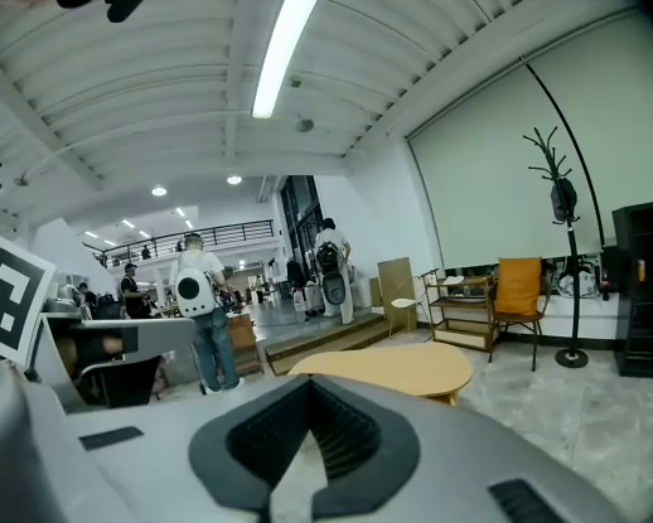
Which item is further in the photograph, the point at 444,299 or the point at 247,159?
the point at 247,159

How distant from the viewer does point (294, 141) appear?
2.533m

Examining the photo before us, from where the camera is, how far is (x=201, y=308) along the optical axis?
56.97 inches

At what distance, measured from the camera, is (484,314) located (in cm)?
171.0

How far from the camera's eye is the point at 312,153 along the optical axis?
9.664 ft

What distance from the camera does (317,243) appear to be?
2.881 meters

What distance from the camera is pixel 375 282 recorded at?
3.192 m

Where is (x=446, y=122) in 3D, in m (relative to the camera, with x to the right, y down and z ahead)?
(1.475, -1.699, 1.878)

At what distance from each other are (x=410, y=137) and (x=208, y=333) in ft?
11.387

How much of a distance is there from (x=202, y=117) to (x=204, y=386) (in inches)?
114.76

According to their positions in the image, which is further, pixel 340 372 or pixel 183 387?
pixel 183 387

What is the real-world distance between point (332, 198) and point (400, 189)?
1.775 m

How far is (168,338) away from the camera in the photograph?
4.77 inches

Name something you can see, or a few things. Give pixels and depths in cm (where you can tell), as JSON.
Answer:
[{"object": "orange chair", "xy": [517, 289]}, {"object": "wooden coffee table", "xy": [388, 372], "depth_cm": 86.7}]

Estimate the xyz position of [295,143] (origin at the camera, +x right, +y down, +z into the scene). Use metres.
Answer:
(-0.426, -1.752, 2.565)

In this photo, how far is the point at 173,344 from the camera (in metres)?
0.125

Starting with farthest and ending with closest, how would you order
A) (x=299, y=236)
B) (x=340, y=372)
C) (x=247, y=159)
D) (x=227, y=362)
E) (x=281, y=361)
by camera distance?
(x=299, y=236) → (x=247, y=159) → (x=281, y=361) → (x=227, y=362) → (x=340, y=372)

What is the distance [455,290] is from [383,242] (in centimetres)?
124.1
